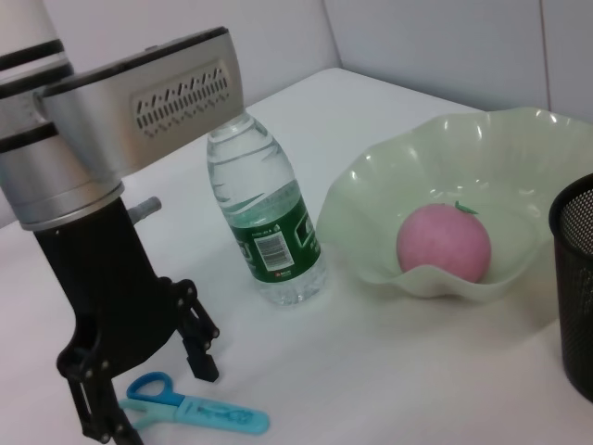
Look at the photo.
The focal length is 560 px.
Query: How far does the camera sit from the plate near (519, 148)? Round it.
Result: about 46 cm
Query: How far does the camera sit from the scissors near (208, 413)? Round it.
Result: about 37 cm
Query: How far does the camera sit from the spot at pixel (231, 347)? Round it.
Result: about 42 cm
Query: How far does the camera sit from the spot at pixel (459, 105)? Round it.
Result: about 63 cm
